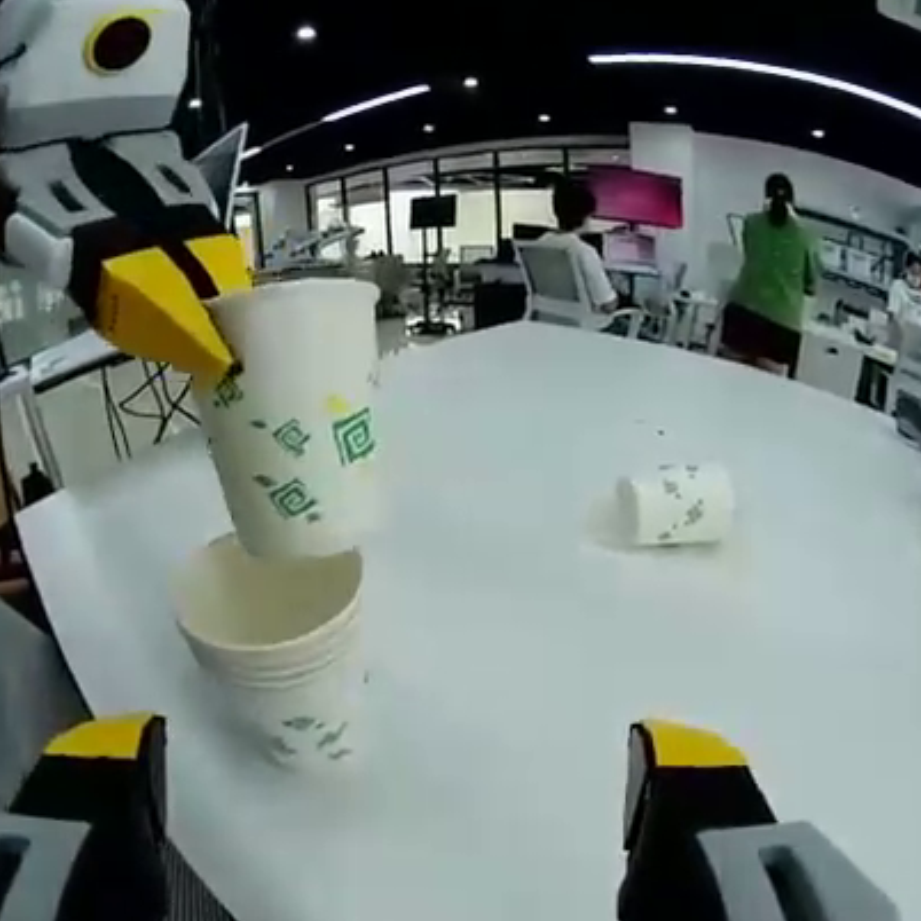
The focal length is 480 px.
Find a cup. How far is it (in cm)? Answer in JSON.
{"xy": [296, 420], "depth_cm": 13.4}
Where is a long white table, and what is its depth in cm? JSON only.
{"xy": [759, 660], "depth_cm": 22.1}
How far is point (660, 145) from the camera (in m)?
3.27
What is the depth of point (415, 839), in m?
0.17
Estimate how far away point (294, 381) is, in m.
0.13
